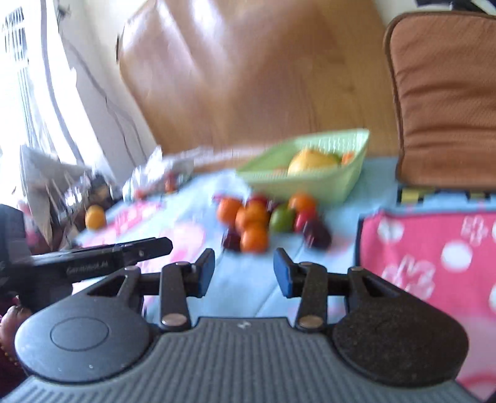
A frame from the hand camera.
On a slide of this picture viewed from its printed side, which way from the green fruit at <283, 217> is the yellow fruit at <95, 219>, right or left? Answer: Left
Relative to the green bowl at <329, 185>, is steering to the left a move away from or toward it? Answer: Away from
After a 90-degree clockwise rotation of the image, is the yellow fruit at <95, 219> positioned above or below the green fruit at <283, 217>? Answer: Above
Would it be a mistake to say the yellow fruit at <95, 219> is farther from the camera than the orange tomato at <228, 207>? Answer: No
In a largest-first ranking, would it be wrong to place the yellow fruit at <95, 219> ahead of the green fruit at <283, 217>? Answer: No
